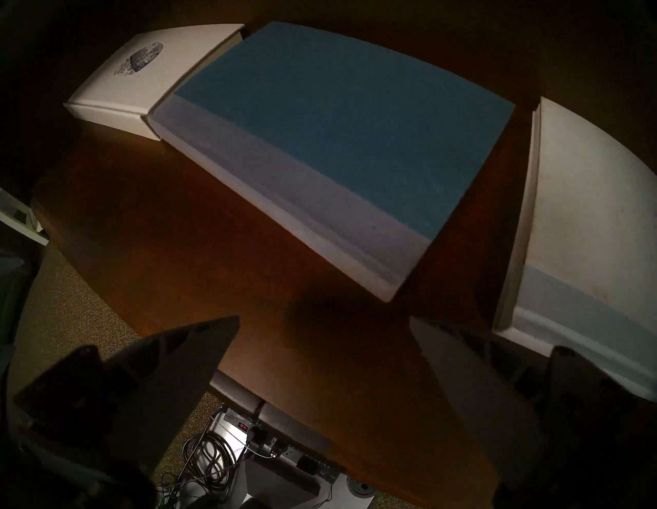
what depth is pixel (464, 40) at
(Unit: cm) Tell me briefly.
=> 16.1 cm from the camera.
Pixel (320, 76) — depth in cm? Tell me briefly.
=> It's roughly 17.1 cm from the lens.
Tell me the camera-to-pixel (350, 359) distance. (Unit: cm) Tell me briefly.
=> I'd say 13.4 cm.
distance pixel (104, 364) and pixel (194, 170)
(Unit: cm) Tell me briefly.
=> Somewhere around 17.9 cm.
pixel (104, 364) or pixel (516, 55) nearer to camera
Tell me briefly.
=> Pixel (104, 364) is closest.
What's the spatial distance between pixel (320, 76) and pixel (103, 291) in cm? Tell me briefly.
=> Looks like 23.6 cm.
